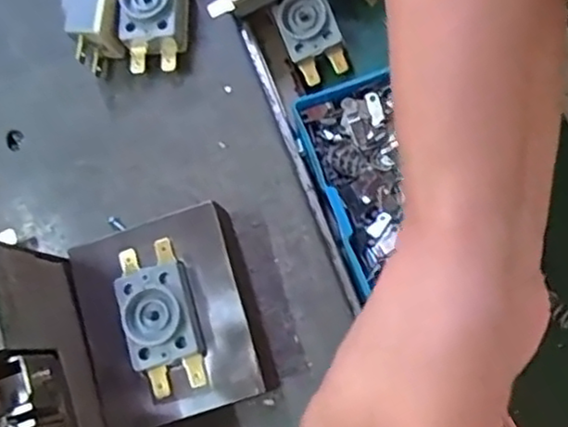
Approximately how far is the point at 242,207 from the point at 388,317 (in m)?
0.118

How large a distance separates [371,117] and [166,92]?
9.6 centimetres

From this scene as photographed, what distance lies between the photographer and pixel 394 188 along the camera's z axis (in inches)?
12.30

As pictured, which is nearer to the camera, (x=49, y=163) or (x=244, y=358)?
(x=244, y=358)

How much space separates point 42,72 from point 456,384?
249 millimetres

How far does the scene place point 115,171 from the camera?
31.3 centimetres

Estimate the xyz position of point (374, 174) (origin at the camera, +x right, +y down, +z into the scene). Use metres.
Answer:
(0.043, -0.018, 0.314)

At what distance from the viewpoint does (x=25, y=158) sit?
32.5 centimetres

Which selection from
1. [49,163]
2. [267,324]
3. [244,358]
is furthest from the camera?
[49,163]

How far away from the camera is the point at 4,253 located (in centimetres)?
24.3

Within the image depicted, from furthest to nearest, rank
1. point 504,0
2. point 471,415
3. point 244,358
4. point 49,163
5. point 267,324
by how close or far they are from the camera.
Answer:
point 49,163
point 267,324
point 244,358
point 504,0
point 471,415

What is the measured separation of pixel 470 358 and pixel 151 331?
0.127m

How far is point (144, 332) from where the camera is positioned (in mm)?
259

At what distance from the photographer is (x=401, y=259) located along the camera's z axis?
8.00 inches

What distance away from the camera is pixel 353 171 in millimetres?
316

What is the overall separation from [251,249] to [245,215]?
0.61 inches

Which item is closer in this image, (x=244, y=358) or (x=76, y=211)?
(x=244, y=358)

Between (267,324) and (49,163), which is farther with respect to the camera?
(49,163)

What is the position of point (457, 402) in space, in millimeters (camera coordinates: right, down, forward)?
(48, 52, 183)

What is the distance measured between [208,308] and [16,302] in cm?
7.1

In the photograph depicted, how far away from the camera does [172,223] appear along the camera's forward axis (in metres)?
0.278

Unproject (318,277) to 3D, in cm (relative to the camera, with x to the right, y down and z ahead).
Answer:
(1.5, 2.7, 28.8)

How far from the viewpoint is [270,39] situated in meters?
0.344
